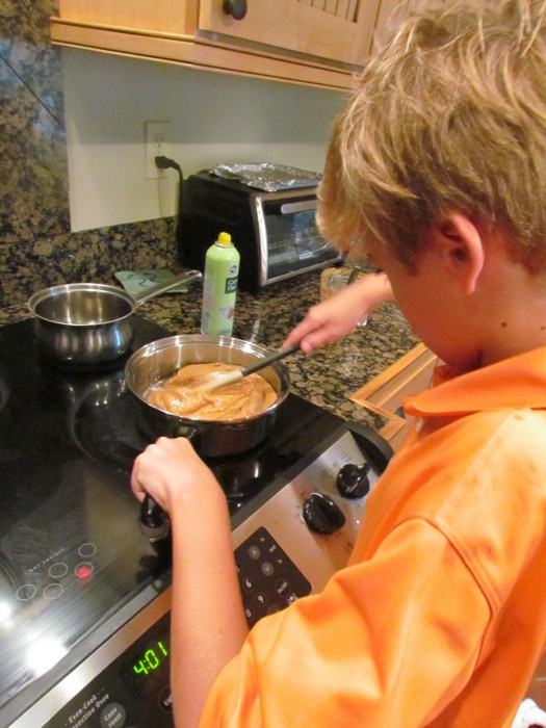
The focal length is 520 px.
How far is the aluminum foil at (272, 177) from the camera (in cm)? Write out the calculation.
Edge pixels: (211, 170), (318, 185)
Physical span: about 27.2 cm
Span in the image = sqrt((318 - 211)^2 + (185 - 170)^2) = 108 px
Distance from the camera = focal length * physical span / span in the image = 520 * 27.2 / 108 = 131.0 cm
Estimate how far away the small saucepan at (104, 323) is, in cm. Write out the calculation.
Edge pixels: (30, 298), (197, 280)
Physical span: about 29.2 cm
Span in the image = sqrt((197 - 30)^2 + (298 - 280)^2) = 168 px
Distance from the camera = focal length * physical span / span in the image = 520 * 29.2 / 168 = 90.4 cm
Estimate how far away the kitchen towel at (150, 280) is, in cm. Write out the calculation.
Edge pixels: (121, 287), (187, 285)
Physical span: about 15.4 cm
Span in the image = sqrt((187 - 121)^2 + (287 - 285)^2) = 66 px
Distance from the camera = focal length * physical span / span in the image = 520 * 15.4 / 66 = 121.3 cm
